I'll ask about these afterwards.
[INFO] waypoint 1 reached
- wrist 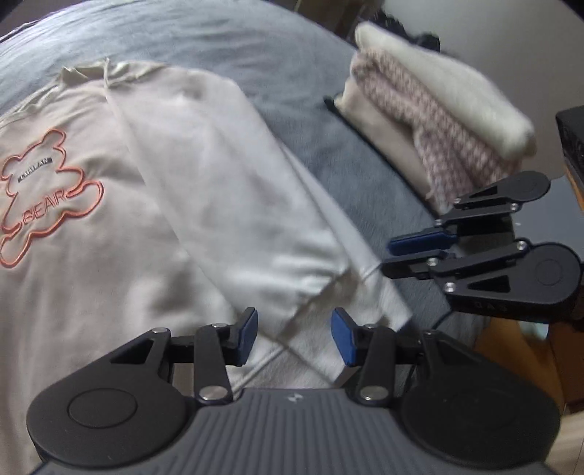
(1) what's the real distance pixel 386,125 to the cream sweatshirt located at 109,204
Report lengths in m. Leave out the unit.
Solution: 0.316
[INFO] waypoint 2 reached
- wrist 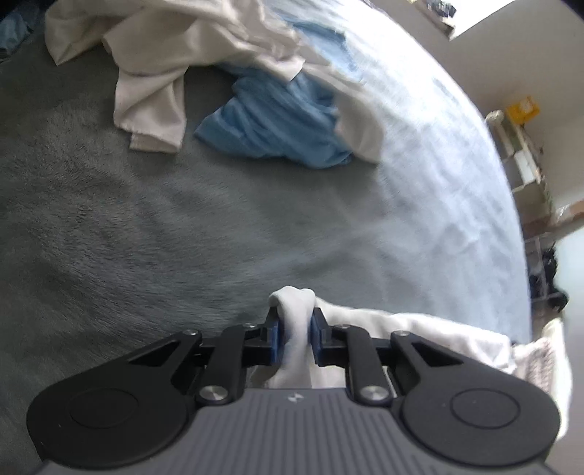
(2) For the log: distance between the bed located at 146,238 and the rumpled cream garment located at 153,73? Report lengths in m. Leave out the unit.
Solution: 0.163
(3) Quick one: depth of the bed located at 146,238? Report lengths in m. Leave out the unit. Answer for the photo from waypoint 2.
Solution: 0.179
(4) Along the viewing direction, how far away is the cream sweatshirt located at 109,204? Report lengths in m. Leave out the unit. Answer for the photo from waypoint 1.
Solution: 0.171
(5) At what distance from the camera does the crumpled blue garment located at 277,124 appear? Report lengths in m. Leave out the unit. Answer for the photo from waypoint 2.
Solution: 0.248
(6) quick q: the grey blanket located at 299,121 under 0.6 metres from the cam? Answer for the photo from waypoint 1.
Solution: Yes.
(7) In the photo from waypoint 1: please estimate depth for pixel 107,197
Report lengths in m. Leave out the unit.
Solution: 0.173
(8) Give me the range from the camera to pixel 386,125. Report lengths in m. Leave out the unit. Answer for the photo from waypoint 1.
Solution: 0.305
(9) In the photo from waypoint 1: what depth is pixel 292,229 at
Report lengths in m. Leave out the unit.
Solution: 0.215
